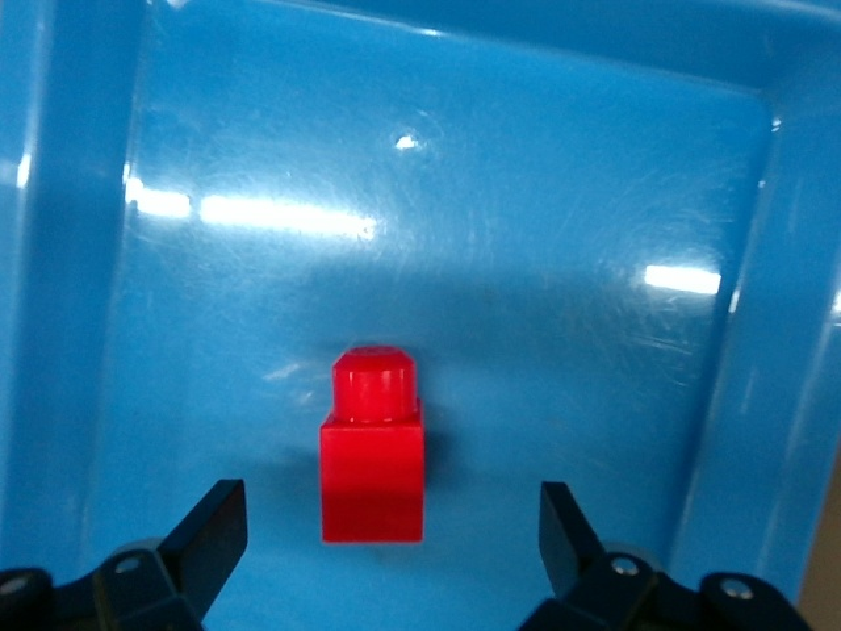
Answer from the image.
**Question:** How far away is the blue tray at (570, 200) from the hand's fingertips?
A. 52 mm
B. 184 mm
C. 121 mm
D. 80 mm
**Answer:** C

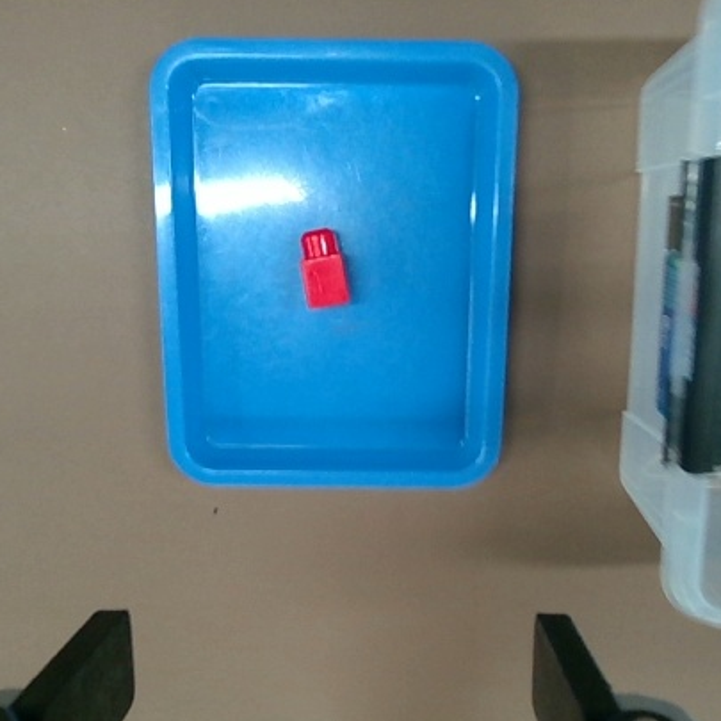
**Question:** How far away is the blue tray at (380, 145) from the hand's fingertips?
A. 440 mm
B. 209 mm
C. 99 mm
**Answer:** A

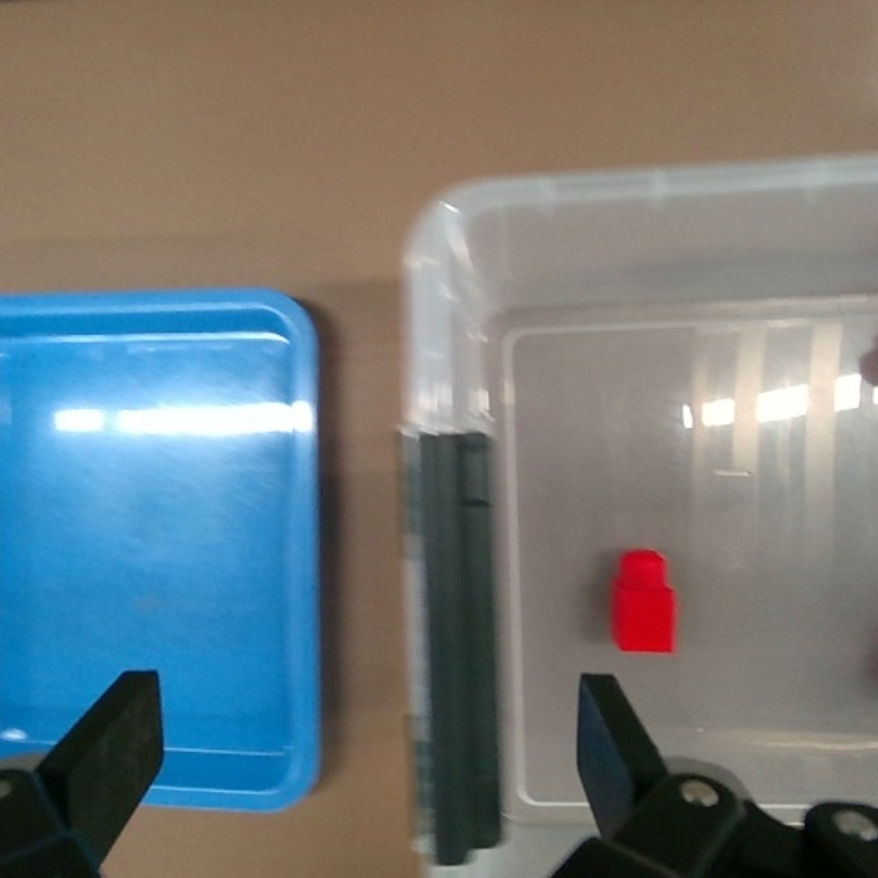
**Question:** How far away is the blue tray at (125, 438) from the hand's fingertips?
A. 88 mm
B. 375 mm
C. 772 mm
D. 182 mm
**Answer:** B

